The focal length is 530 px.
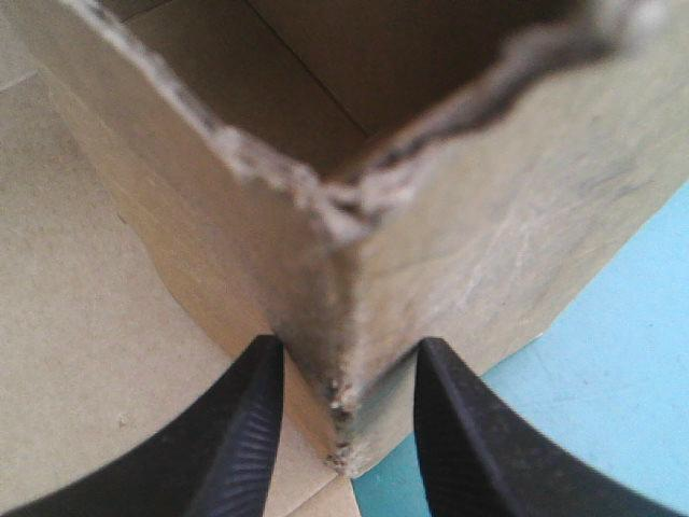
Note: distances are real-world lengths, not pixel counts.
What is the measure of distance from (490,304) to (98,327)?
0.584ft

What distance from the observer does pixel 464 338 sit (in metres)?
0.146

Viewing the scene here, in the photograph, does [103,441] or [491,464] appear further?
[103,441]

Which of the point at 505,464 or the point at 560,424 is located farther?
the point at 560,424

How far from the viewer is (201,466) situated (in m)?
0.069

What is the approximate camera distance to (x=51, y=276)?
246 mm

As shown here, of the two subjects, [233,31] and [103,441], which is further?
[233,31]

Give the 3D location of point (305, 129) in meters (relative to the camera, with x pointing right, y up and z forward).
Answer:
(-0.020, 0.053, 0.272)

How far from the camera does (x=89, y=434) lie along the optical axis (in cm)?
21.8

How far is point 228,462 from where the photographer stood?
0.071 metres

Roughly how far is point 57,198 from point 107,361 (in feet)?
0.288

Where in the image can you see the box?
(484, 238)

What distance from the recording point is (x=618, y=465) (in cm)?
21.1

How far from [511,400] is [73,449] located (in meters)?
0.179

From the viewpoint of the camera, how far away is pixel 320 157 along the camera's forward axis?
265mm

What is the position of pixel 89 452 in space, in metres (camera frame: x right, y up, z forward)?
(-0.102, -0.088, 0.215)

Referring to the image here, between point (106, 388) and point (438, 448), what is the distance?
17.6 centimetres

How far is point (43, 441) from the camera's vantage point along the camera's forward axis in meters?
0.218
